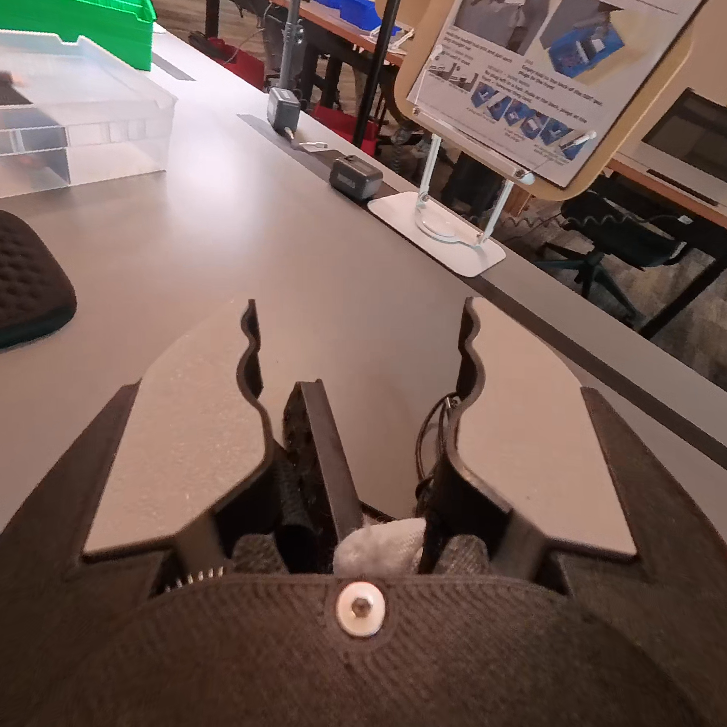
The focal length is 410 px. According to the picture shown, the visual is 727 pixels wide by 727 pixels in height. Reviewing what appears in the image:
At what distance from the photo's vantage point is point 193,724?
45 millimetres

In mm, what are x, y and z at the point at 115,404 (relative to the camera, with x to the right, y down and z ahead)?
(-51, 8, 85)

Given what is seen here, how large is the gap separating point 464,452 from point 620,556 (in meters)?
0.026

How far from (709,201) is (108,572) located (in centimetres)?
193.3

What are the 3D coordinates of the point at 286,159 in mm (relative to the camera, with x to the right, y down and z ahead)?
(-139, -376, 710)

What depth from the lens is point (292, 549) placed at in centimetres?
28.5

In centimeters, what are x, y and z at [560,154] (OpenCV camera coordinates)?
(25.5, -27.4, 50.5)

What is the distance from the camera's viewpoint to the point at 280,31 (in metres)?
2.313

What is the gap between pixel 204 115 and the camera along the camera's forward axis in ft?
2.399

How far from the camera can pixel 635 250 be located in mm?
1788

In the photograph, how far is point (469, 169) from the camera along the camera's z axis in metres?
2.120

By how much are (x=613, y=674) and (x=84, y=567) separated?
6.8cm

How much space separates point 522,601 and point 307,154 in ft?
2.731

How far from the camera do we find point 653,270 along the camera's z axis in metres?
2.881

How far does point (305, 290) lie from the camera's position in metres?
0.490

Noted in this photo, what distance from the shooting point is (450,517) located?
3.21 inches
